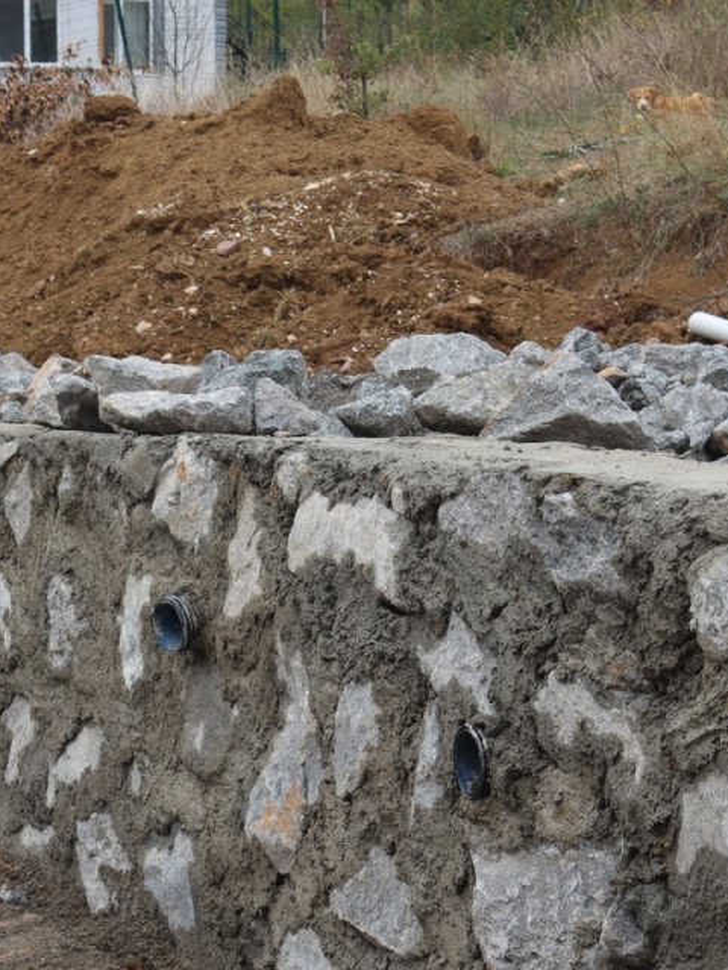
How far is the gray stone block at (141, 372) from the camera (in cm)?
437.5
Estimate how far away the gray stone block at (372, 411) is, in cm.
368.8
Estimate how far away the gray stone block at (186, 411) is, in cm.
354.5
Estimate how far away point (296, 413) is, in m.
3.592
